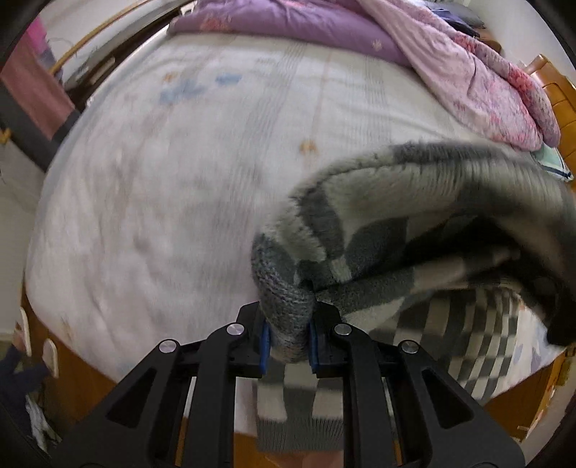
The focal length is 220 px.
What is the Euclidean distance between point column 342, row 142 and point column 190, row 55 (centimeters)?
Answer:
Around 47.8cm.
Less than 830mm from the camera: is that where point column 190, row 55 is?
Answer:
Yes.
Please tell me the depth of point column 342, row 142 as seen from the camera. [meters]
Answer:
Around 0.328m.
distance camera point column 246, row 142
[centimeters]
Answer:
Around 31.3cm.
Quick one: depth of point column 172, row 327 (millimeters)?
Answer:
Around 231mm.
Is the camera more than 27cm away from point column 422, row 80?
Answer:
Yes.
